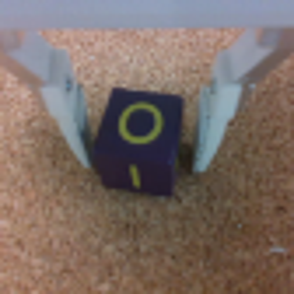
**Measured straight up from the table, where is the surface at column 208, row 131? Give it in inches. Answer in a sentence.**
Relative to the table, the height of the surface at column 208, row 131 is 0.8 inches.

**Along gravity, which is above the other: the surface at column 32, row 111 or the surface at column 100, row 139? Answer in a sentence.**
Of the surface at column 32, row 111 and the surface at column 100, row 139, the surface at column 100, row 139 is higher.

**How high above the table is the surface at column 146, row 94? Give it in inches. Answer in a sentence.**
The surface at column 146, row 94 is 1.4 inches above the table.

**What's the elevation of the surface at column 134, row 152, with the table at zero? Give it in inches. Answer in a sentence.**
The surface at column 134, row 152 is 1.3 inches above the table.

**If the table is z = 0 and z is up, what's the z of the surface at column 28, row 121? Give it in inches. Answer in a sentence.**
Measured up from the table, the surface at column 28, row 121 is at 0.0 inches.

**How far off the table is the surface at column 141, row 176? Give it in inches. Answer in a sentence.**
Measured up from the table, the surface at column 141, row 176 is at 0.8 inches.

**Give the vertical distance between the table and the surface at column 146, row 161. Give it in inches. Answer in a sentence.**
Relative to the table, the height of the surface at column 146, row 161 is 1.3 inches.

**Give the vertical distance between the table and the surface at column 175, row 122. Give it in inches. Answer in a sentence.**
The surface at column 175, row 122 is 1.4 inches above the table.

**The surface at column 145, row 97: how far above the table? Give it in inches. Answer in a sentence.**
Measured up from the table, the surface at column 145, row 97 is at 1.4 inches.

